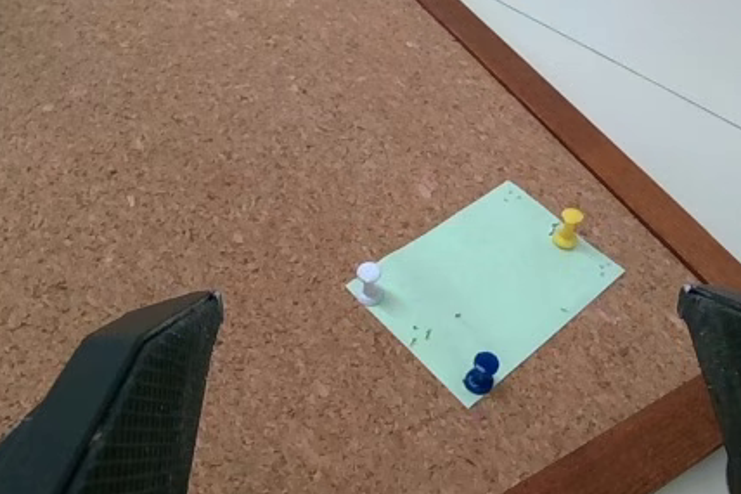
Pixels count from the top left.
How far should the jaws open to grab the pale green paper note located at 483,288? around 5.0 cm
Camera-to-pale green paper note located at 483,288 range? around 20.1 cm
